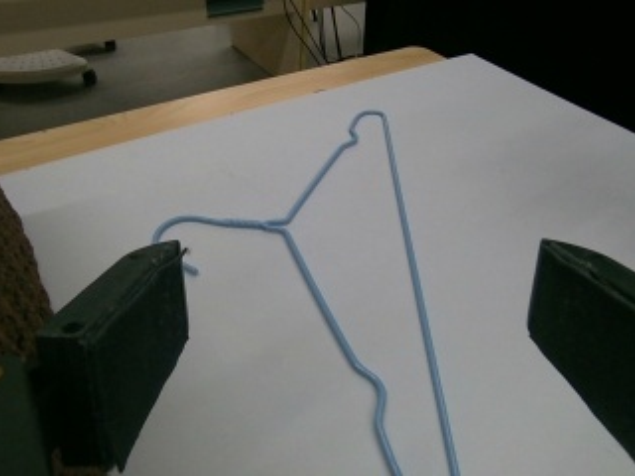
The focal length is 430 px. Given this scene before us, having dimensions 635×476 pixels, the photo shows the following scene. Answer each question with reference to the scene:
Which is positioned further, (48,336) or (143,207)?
(143,207)

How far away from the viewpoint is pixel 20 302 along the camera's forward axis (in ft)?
0.645

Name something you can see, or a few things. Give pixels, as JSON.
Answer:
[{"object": "hanger", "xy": [280, 227]}]

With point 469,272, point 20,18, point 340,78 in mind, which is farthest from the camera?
point 20,18

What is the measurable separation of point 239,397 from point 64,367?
196 mm

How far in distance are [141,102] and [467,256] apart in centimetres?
160.5

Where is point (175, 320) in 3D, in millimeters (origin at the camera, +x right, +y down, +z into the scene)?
(-30, 18, 92)

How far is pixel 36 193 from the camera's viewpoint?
355mm

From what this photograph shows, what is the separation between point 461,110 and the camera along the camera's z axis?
1.682ft

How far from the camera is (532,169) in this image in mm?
433

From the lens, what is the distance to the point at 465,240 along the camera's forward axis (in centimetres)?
35.2

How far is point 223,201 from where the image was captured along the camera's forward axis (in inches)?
14.36

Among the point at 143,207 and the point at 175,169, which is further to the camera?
the point at 175,169

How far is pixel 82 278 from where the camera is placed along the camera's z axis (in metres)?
0.296

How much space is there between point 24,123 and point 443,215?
1.616m

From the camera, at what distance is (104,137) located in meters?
0.451

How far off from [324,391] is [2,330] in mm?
164

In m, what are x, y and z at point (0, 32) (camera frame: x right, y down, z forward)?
(-0.837, -0.543, 1.123)
